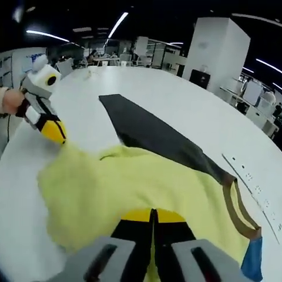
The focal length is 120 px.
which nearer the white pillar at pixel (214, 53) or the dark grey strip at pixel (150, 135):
the dark grey strip
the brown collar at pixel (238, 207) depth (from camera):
5.5 inches
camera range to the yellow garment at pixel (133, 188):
6.4 inches
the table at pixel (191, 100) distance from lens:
21.7 inches
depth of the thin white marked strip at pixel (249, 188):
7.0 inches
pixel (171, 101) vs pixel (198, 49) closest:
pixel (171, 101)
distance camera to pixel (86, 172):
6.7 inches
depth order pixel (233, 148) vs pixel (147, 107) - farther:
pixel (147, 107)
